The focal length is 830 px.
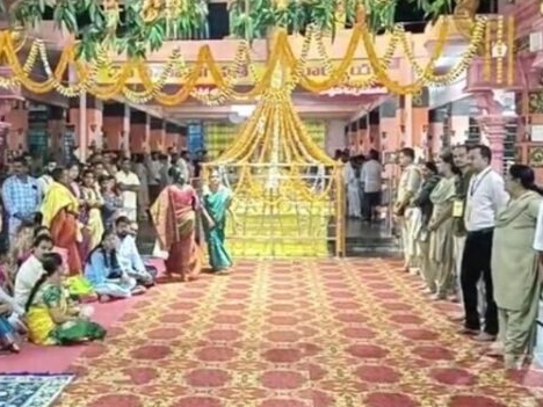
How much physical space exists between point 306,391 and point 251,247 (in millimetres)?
5904

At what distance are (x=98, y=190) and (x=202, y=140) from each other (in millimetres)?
17325

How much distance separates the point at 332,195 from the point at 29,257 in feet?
17.5

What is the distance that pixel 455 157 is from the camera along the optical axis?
6.33 m

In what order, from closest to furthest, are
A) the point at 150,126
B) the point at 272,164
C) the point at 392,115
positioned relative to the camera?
the point at 272,164
the point at 392,115
the point at 150,126

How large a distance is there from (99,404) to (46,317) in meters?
1.47

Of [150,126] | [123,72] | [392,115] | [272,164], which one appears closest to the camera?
[123,72]

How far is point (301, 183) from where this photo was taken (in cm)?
1021

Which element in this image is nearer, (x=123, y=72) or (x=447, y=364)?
(x=447, y=364)

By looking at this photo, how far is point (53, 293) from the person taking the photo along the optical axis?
5.43m

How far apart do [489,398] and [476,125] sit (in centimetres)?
763

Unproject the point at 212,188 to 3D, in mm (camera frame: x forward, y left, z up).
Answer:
(9047, 637, 164)

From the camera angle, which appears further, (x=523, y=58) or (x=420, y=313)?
(x=523, y=58)

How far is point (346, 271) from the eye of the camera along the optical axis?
29.3 ft

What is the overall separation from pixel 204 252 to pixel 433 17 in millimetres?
4045

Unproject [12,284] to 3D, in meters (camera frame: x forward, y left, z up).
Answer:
(5.81, 1.83, -0.58)

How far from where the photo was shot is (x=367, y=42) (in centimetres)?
669

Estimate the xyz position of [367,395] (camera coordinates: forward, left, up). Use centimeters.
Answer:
(431, -49, -98)

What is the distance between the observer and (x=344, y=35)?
12.5 meters

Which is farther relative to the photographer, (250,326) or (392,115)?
(392,115)

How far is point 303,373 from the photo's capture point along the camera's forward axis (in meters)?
4.71

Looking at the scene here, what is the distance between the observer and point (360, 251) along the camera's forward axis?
10789 mm

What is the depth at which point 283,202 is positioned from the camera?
10.1 meters
